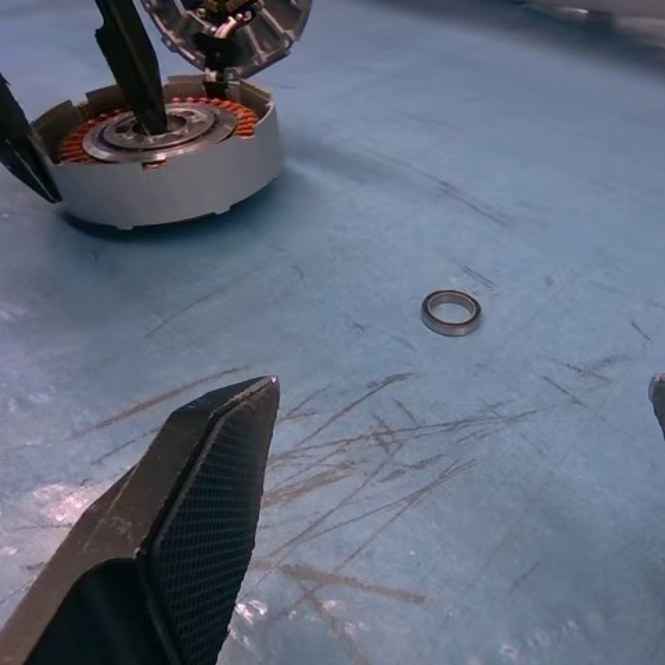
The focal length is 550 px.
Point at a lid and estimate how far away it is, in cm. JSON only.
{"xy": [236, 38], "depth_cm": 25.1}
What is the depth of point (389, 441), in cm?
15.1
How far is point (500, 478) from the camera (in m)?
0.145
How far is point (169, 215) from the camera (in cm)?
21.2
